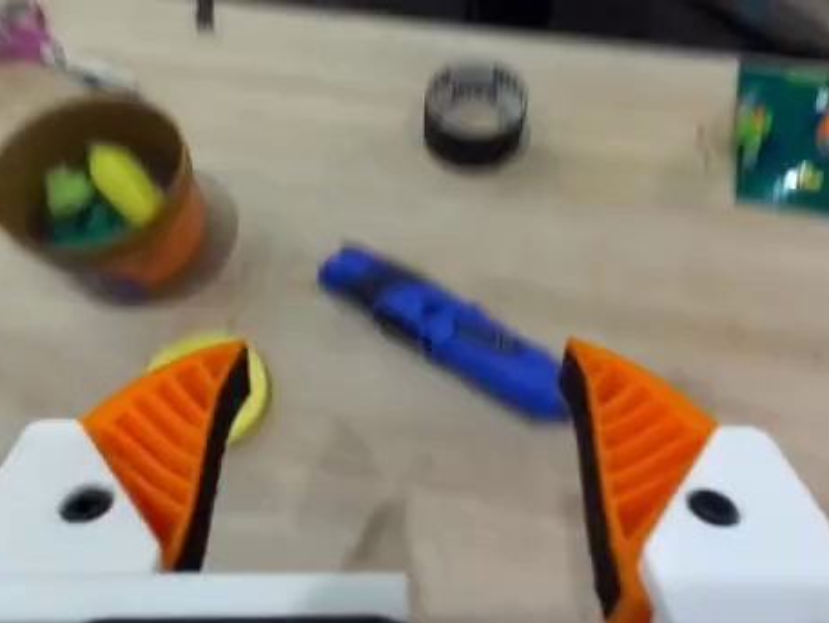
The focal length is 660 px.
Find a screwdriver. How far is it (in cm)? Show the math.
Location: (447, 331)
Endpoints: (431, 361), (470, 301)
Apparent size = sqrt((470 - 431)^2 + (361 - 301)^2) = 72 px
Actual size ≈ 5.0 cm
Distance from the camera = focal length * actual size / apparent size = 660 * 5.0 / 72 = 45.8 cm
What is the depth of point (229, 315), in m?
0.509
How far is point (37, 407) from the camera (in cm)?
48.1
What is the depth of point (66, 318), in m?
0.512
